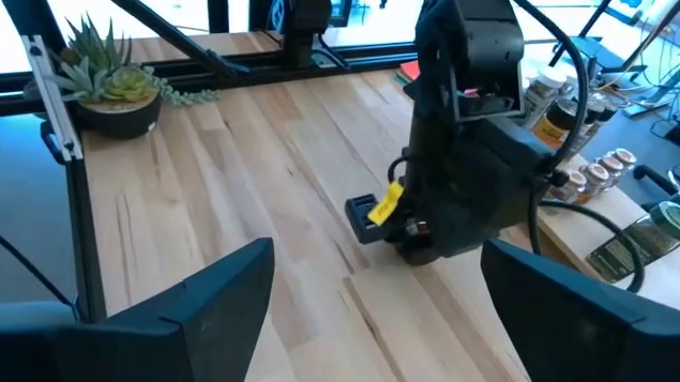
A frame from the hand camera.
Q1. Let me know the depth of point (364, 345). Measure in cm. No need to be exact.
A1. about 36 cm

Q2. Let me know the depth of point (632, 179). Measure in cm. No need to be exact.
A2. about 212 cm

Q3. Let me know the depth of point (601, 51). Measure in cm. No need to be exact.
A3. about 304 cm

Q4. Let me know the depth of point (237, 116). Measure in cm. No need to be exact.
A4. about 56 cm

